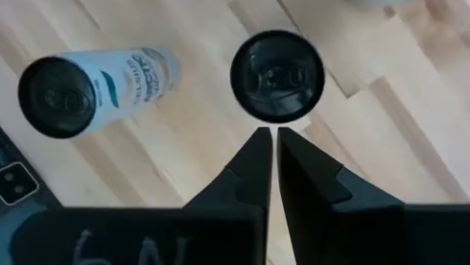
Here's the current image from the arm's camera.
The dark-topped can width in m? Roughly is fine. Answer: 0.05 metres
